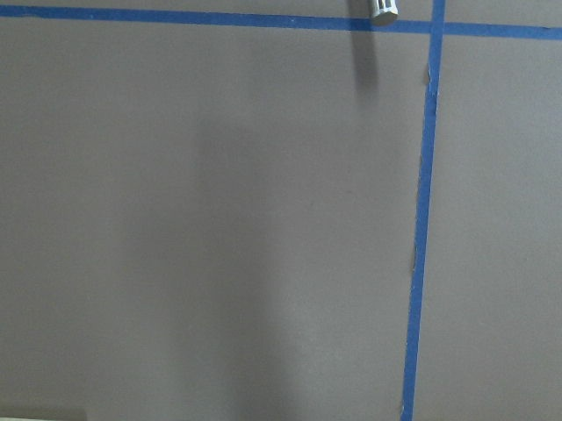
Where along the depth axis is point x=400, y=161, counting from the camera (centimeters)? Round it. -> 34
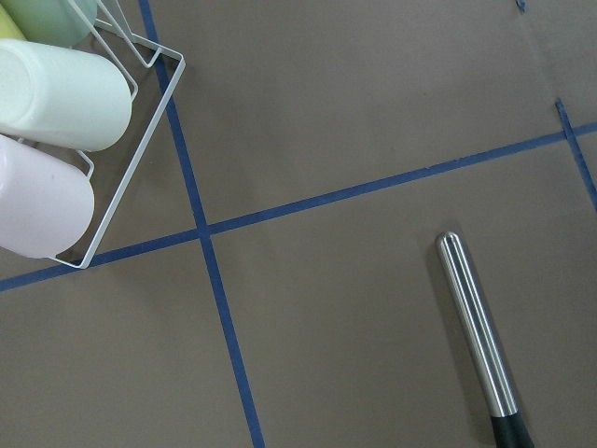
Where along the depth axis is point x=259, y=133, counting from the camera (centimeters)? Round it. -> 43
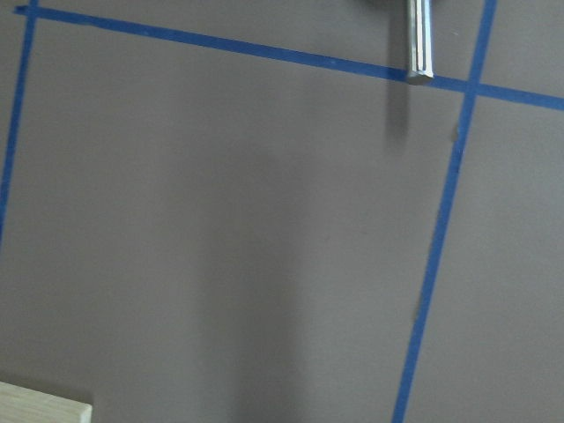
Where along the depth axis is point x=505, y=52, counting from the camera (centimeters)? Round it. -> 34
